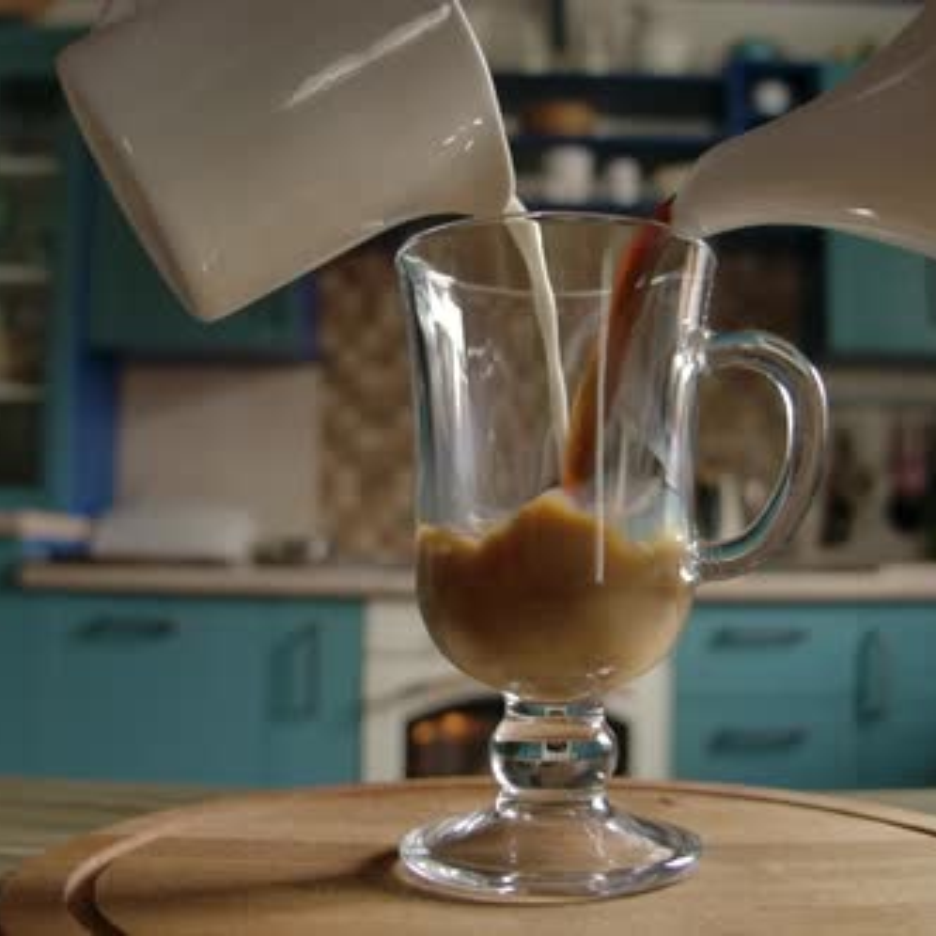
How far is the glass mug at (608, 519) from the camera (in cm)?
46.8
